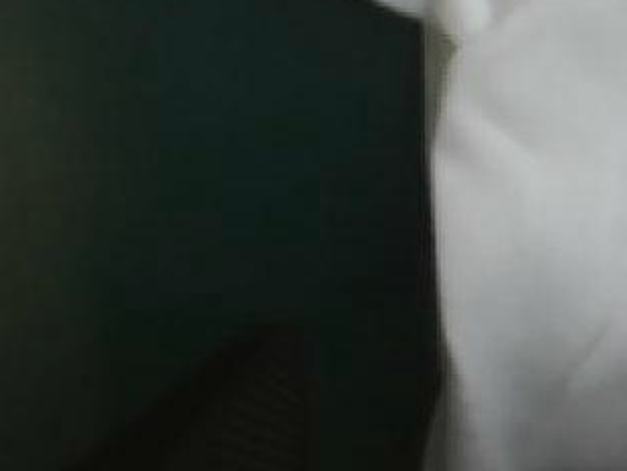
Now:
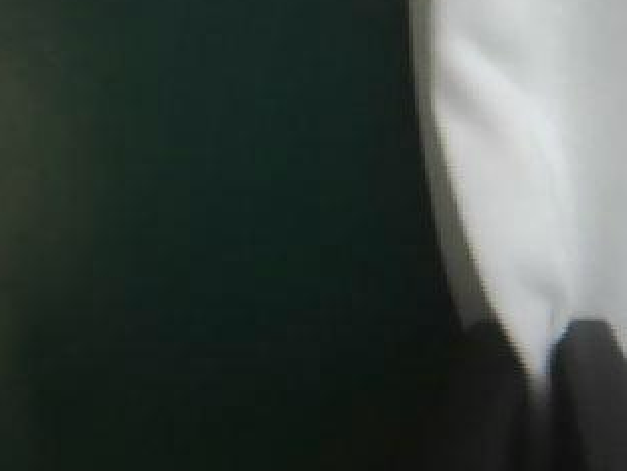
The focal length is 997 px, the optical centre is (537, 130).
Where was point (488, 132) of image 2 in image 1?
[494, 211]
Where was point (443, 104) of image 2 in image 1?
[456, 186]
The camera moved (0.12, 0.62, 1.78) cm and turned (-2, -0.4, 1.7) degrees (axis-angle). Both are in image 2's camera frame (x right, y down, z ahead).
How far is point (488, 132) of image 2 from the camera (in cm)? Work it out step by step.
In image 1: (494, 211)
Lens distortion: small
Without the rotation = (494, 211) rotated by (2, 0.4, -1.7) degrees = (503, 177)
Shift in y = 177 − 132 = 45 px
Pixels from centre = 177 − 130 = 47 px
Depth = (focal length × move down − pixels from centre × move ahead) / shift = (997 × 0.62 − 47 × 1.78) / 45 = (618.14 − 83.66) / 45 = 534.48 / 45 = 11.9 cm
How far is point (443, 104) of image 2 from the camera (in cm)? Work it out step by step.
In image 1: (456, 186)
Lens distortion: small
Without the rotation = (456, 186) rotated by (2, 0.4, -1.7) degrees = (464, 153)
Shift in y = 153 − 104 = 49 px
Pixels from centre = 153 − 130 = 23 px
Depth = (focal length × move down − pixels from centre × move ahead) / shift = (997 × 0.62 − 23 × 1.78) / 49 = (618.14 − 40.94) / 49 = 577.2 / 49 = 11.8 cm
